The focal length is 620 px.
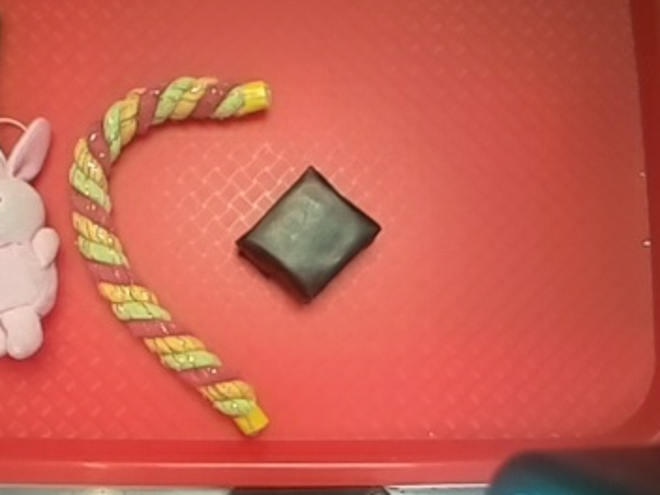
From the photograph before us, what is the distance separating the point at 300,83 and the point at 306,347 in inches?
4.87

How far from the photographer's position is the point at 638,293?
11.92 inches

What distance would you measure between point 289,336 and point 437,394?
0.072 meters

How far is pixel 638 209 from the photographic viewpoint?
0.311 meters

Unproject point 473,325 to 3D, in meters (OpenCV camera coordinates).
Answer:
(0.066, 0.035, 0.289)

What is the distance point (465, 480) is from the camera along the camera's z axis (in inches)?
10.42

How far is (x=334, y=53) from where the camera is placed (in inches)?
12.00

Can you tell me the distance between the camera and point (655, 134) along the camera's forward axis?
1.028 ft

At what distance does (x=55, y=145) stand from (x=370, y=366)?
17.6 cm

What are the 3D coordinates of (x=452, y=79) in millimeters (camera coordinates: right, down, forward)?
(58, -80, 311)

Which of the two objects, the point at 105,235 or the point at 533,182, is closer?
the point at 105,235

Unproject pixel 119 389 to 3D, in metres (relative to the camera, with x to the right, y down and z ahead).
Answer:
(-0.093, 0.062, 0.262)

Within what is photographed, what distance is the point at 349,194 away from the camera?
0.960 feet

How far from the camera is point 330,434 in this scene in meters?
0.272

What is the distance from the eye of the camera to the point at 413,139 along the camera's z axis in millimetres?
302

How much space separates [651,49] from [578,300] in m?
0.130

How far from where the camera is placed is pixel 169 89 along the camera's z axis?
0.901ft

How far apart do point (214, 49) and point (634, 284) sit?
0.744ft

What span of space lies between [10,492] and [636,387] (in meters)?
0.292
